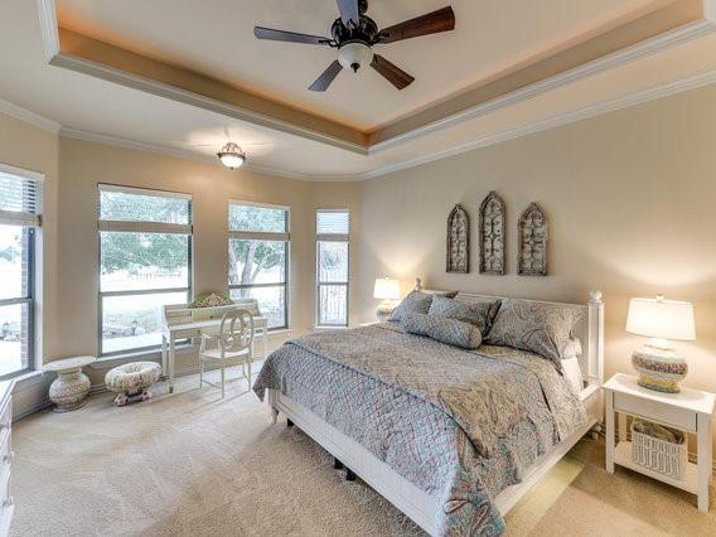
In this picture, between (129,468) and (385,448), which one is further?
(129,468)

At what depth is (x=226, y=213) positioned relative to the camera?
14.8ft

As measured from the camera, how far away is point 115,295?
12.4 ft

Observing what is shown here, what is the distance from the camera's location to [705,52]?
217 centimetres

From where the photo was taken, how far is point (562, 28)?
231cm

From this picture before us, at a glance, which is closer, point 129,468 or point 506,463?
point 506,463

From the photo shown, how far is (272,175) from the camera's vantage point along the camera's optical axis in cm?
490

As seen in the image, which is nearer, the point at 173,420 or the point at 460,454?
the point at 460,454

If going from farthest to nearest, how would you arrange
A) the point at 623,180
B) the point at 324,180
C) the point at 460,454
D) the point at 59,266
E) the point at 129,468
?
the point at 324,180, the point at 59,266, the point at 623,180, the point at 129,468, the point at 460,454

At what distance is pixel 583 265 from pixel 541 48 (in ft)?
5.92

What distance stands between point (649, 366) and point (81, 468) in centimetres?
398

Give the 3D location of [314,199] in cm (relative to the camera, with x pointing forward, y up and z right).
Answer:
(525, 108, -68)

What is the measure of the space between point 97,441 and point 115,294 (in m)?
1.70

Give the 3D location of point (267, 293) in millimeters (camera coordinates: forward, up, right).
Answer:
(5047, -371, -1362)

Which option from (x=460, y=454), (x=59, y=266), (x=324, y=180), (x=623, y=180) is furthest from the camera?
(x=324, y=180)

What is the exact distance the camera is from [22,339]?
3.20 metres

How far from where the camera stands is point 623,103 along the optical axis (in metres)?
2.76

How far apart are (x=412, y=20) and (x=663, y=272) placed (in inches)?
102

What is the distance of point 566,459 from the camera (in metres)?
2.52

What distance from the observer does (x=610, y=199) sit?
2.86m

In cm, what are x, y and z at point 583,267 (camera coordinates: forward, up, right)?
(301, 1, 200)

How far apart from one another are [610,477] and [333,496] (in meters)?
1.90

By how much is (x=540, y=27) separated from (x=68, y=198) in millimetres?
4498
